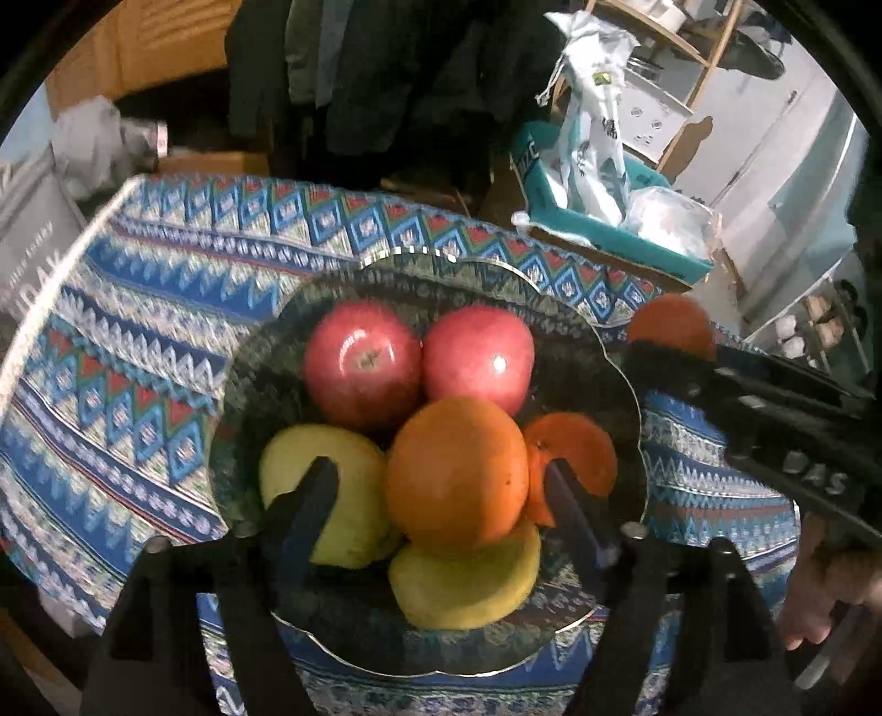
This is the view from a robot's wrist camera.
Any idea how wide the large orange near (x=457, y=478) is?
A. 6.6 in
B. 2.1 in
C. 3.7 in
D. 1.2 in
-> B
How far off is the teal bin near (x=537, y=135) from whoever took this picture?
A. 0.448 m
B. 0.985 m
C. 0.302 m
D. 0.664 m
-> A
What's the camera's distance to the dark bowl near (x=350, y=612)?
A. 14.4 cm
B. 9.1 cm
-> A
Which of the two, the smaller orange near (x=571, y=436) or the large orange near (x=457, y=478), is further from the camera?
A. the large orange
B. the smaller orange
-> B
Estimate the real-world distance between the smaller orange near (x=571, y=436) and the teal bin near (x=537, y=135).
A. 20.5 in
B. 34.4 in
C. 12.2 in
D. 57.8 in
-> A
